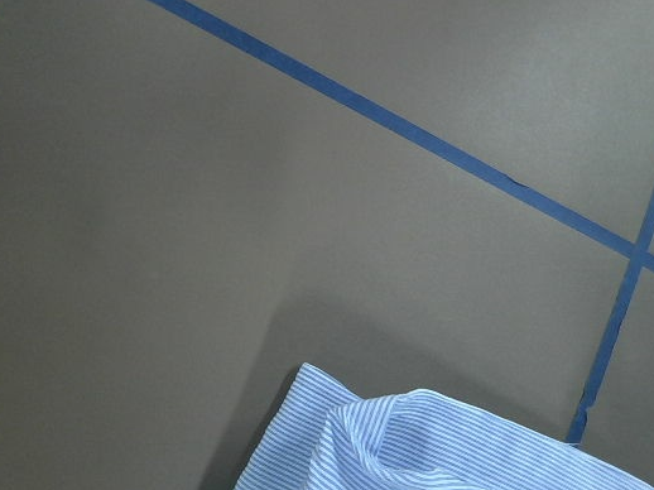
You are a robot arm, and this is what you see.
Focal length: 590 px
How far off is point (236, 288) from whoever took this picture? ~12.3 in
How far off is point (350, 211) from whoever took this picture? ~13.0 in
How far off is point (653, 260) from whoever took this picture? ~14.3 in
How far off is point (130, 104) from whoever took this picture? ~12.3 in
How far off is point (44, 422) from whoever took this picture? ~11.4 in
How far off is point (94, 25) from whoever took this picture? ~12.3 in
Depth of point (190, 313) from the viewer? ~12.1 in
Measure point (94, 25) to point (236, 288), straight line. ~6.2 in
